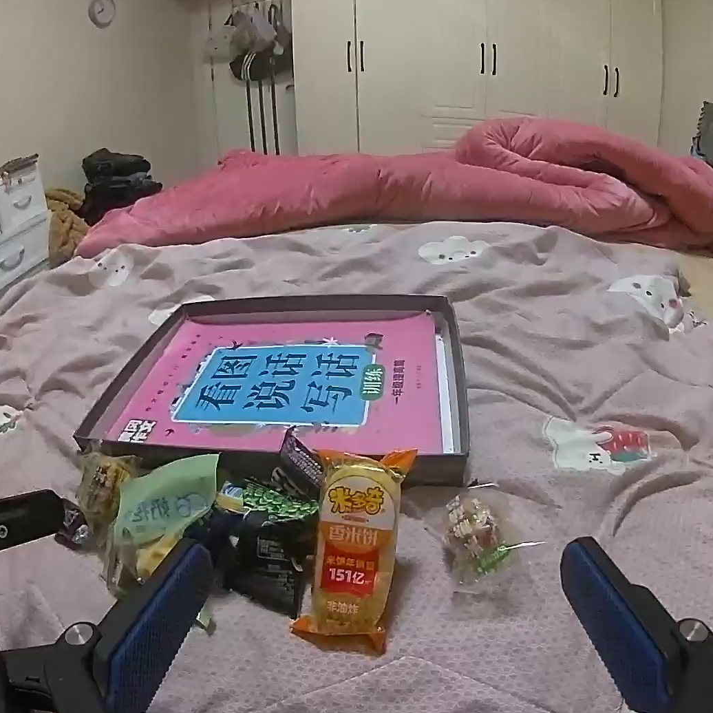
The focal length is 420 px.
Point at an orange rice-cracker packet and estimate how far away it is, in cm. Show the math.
Location: (360, 492)
Endpoints: (317, 538), (395, 550)
Size in pixels = √((395 - 317)² + (550 - 538)²) = 79 px
Physical size ≈ 3.7 cm
Distance = focal length · physical size / size in pixels = 420 · 3.7 / 79 = 19.7 cm
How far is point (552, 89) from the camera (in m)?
1.870
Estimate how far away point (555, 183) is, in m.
0.812
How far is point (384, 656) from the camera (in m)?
0.184
